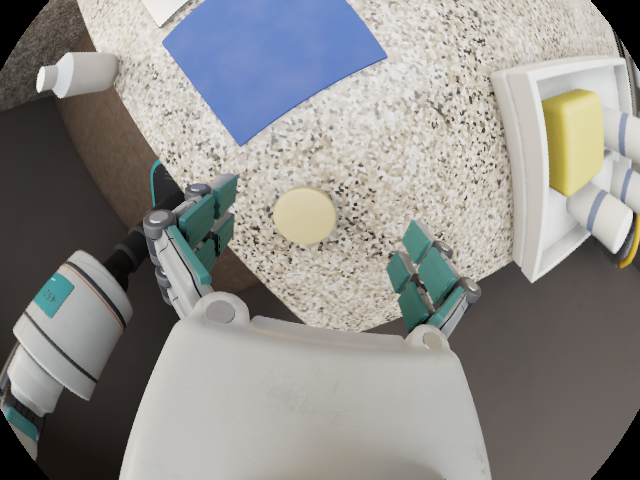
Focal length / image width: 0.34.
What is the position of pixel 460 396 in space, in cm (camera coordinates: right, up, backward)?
(3.7, -4.2, -3.9)

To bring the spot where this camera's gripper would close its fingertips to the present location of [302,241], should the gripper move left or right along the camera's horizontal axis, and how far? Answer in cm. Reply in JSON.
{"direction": "left", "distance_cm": 2.1}

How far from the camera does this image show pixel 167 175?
865 mm

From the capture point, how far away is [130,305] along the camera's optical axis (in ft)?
1.504

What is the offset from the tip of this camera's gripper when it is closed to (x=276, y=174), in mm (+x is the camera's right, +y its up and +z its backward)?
(-48, 62, -79)

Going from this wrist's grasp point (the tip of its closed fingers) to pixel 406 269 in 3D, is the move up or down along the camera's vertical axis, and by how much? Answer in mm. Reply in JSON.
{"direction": "down", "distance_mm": 29}

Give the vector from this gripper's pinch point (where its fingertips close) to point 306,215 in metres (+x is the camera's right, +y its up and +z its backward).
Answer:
(-0.015, 0.018, -0.092)

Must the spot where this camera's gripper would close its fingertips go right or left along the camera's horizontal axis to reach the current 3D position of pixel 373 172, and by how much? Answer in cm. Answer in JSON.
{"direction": "right", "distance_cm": 5.8}

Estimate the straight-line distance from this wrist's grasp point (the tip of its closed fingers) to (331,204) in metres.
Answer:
0.090

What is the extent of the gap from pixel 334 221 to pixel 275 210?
6.7 cm

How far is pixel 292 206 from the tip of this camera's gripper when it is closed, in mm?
95

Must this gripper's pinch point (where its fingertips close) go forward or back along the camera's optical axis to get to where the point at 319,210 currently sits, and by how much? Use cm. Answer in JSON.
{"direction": "forward", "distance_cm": 8.8}

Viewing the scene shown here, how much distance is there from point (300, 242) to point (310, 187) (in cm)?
6.8

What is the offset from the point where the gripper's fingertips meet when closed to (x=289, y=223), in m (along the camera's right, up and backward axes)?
(-0.035, 0.010, -0.098)

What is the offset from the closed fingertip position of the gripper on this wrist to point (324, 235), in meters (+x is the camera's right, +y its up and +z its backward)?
(0.005, -0.004, -0.106)

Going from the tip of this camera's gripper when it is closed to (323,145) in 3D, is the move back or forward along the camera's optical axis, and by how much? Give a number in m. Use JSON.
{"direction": "forward", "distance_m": 0.061}

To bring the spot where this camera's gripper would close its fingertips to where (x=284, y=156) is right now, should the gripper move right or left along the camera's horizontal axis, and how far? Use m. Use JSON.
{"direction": "left", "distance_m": 0.038}

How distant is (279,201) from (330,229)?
66 millimetres

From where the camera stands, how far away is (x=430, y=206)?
9.61 inches

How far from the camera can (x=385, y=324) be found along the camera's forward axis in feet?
2.466
